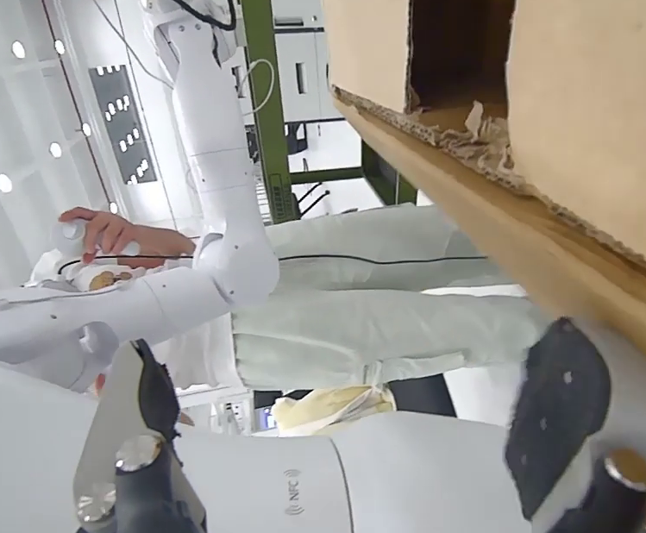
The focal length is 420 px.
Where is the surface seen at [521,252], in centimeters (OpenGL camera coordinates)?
(5.0, 0.4, -10.2)

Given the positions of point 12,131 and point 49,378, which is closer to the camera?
point 49,378

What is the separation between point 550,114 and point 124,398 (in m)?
0.11

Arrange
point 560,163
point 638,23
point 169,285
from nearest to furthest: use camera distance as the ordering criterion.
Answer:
1. point 638,23
2. point 560,163
3. point 169,285

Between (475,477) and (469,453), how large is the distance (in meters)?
0.02

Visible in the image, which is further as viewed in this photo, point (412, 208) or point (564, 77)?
point (412, 208)

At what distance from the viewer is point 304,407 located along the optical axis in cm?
139.2

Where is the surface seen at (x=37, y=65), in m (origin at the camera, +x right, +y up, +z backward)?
(-4.132, 2.899, -6.500)

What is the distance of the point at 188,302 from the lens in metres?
0.57

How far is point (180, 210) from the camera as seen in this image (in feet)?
23.84

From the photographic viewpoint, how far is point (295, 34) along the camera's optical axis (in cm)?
176.6

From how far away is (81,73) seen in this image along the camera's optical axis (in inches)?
266.93

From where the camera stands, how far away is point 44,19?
667.3cm

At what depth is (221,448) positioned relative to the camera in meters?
0.33

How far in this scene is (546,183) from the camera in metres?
0.09

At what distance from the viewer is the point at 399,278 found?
87.4cm

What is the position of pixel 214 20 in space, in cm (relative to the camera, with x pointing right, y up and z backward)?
(-13.0, 29.0, -52.7)

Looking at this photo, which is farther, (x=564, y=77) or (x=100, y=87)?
(x=100, y=87)

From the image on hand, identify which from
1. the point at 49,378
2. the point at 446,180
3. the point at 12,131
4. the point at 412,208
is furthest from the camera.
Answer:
the point at 12,131

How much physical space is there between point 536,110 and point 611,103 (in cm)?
2.0

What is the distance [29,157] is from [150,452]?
746.2cm

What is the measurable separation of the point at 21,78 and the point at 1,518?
766.1cm

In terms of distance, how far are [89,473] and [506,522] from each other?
11.39 inches
